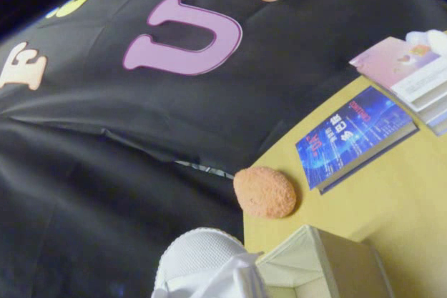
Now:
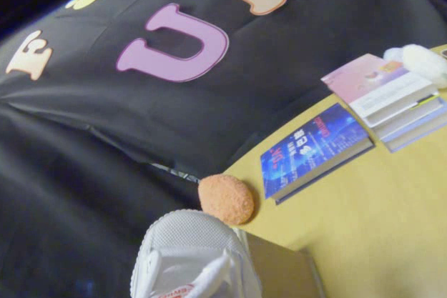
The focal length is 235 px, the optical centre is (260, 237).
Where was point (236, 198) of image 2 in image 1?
[277, 190]
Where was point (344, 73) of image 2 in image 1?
[373, 57]
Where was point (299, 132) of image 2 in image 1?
[335, 117]
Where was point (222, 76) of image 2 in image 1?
[240, 66]
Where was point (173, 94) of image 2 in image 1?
[190, 88]
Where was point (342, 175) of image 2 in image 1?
[392, 160]
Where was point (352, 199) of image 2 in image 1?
[407, 186]
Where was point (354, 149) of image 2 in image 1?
[399, 133]
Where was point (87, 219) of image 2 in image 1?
[117, 226]
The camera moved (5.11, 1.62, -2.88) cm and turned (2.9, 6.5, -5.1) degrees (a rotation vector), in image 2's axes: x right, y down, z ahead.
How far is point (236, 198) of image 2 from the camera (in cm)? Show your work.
Same point in image 1: (277, 190)
Lens distortion: too large to triangulate
Depth by eye ≈ 54.9 cm
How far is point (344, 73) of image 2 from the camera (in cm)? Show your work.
Same point in image 1: (373, 57)
Lens distortion: too large to triangulate
Depth by eye ≈ 38.1 cm
